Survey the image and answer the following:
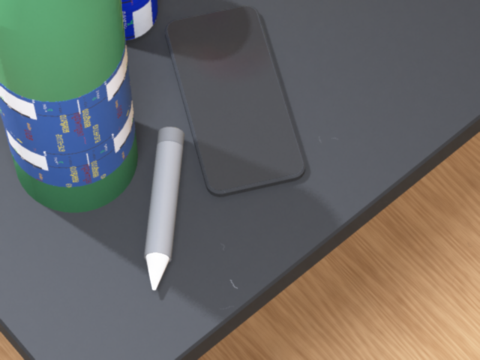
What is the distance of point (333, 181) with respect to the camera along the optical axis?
42.10 inches

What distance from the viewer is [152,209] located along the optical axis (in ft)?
3.412

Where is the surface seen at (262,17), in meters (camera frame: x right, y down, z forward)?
(0.017, -0.122, 1.132)

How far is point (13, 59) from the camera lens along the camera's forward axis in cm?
88.2

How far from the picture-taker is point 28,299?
1.026 meters

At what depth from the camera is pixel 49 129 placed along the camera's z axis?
949mm

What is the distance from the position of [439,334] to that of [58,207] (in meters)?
0.804

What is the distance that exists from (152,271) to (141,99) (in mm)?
144

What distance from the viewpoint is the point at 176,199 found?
1048mm

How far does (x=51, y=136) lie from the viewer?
958 mm

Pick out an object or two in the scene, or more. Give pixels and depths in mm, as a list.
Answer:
- marker (163, 202): 1040 mm

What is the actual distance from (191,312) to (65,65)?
221 mm

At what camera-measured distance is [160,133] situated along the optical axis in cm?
106.9

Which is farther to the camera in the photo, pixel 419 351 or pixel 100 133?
pixel 419 351

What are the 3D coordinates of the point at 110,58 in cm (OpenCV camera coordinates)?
(-7.8, -7.3, 91.2)

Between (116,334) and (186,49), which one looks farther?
(186,49)

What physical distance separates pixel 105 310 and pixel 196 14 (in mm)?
247

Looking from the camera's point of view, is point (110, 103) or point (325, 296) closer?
point (110, 103)
